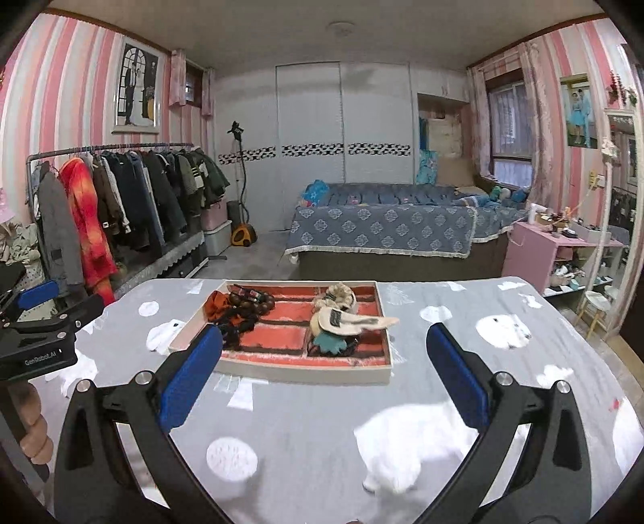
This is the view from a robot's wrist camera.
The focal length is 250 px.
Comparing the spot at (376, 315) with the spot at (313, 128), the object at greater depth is the spot at (313, 128).
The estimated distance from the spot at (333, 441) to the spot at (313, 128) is 3.62 meters.
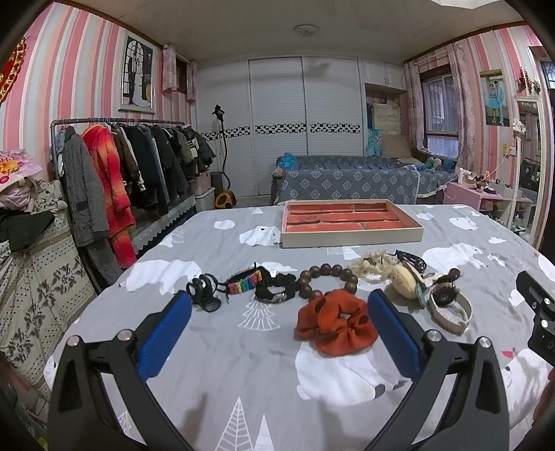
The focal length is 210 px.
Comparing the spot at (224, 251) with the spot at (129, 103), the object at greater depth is the spot at (129, 103).
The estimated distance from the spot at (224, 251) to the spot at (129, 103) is 2.34 meters.
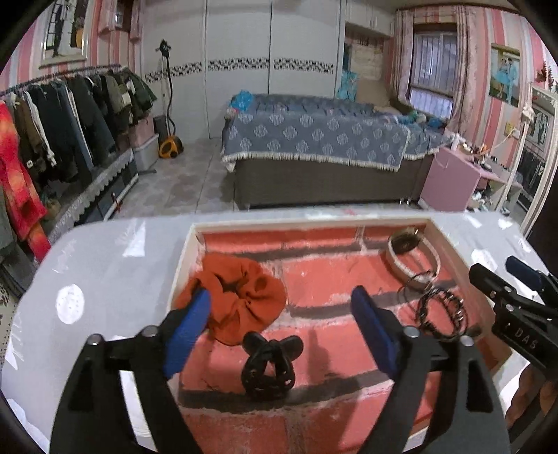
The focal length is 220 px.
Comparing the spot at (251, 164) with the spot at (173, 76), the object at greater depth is the spot at (173, 76).
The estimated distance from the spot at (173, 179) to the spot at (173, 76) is 1.78 meters.
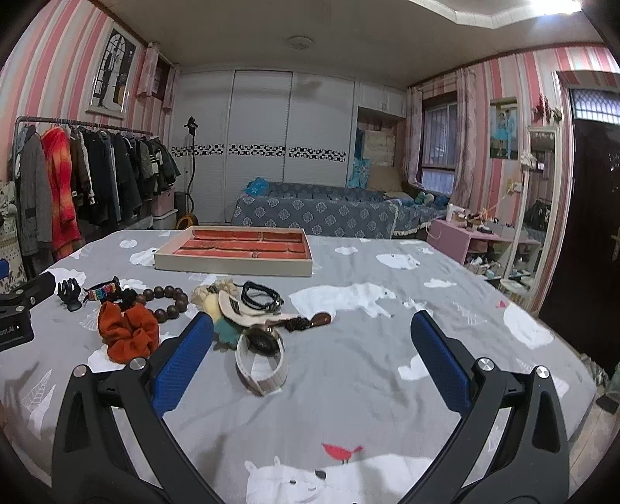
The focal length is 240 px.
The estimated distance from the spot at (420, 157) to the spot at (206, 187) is 3.46 meters.
